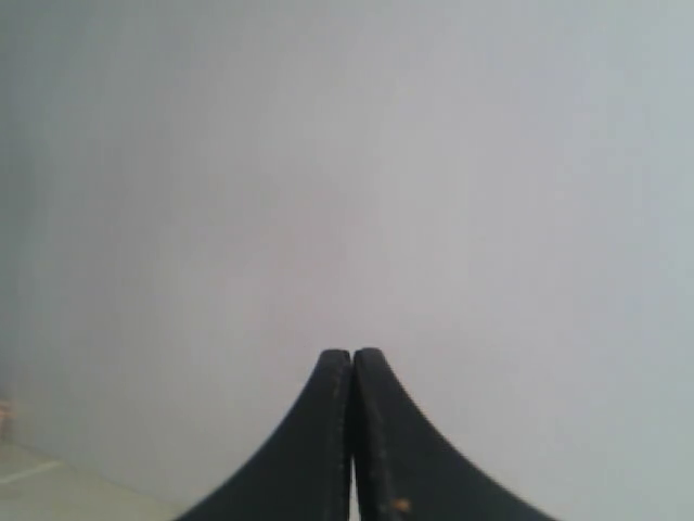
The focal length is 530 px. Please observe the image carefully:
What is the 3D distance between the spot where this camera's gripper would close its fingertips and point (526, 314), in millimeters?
651

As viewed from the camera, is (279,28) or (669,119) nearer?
(669,119)

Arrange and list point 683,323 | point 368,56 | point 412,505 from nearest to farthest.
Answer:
point 412,505 → point 683,323 → point 368,56

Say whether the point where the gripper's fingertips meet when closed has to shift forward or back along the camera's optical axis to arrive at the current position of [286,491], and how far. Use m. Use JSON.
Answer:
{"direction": "back", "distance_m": 0.055}

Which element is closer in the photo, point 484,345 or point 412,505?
point 412,505

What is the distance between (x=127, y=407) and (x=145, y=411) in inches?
1.76

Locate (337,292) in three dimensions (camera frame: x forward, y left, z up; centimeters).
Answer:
(83.6, 1.2, -8.2)

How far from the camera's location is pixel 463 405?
755 mm

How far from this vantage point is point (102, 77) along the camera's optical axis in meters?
1.05

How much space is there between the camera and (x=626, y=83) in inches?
26.32

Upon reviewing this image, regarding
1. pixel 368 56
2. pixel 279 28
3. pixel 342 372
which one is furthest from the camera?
pixel 279 28

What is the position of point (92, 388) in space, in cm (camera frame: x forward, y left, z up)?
(104.8, 49.1, -28.7)

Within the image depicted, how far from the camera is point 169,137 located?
0.98 meters

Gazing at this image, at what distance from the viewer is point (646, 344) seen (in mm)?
665

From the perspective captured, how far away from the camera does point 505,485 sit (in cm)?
73.0

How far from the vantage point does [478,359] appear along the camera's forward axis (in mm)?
747

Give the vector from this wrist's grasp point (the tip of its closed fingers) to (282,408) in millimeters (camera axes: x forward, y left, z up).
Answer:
(753, 104, -241)

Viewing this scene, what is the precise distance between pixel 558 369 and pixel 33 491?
93.1cm

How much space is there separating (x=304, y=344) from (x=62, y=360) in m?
0.56

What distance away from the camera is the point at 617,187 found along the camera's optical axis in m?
0.67

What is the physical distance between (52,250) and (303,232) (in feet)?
1.93

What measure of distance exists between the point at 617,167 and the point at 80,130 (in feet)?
3.17

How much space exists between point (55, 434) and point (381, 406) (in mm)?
1211

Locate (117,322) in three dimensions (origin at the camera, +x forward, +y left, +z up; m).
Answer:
(1.027, 0.435, -0.158)

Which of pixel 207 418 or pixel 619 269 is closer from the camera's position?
pixel 619 269

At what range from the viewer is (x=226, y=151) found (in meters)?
0.93

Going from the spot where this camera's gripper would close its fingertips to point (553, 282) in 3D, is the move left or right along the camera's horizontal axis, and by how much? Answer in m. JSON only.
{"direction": "right", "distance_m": 0.272}
